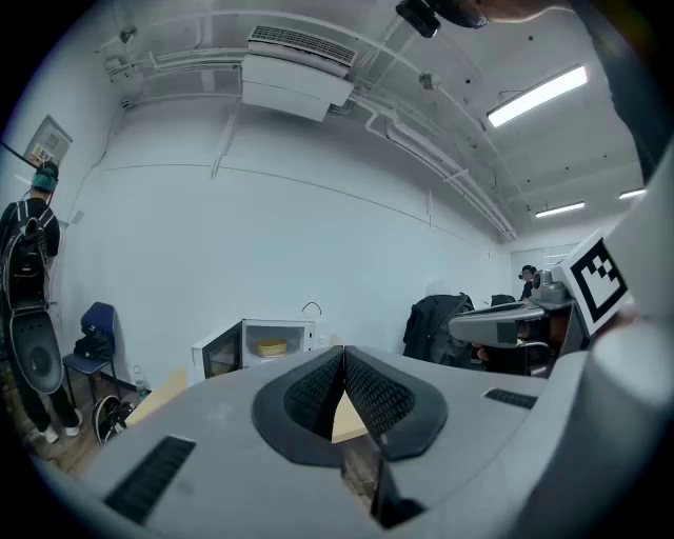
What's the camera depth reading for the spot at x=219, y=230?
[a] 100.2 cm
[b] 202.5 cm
a

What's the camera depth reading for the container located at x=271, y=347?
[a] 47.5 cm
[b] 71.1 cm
b

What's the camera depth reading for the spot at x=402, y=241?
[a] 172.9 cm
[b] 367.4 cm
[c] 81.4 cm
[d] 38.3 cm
a

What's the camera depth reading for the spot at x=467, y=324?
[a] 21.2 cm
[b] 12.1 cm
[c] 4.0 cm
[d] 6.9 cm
b

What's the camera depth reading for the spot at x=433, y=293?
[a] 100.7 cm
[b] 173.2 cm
b

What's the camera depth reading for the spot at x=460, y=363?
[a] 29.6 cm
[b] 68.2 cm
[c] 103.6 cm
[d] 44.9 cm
b

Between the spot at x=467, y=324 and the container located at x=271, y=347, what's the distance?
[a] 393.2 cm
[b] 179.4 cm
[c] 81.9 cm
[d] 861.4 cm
c

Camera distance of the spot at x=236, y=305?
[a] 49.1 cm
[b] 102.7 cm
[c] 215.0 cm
b

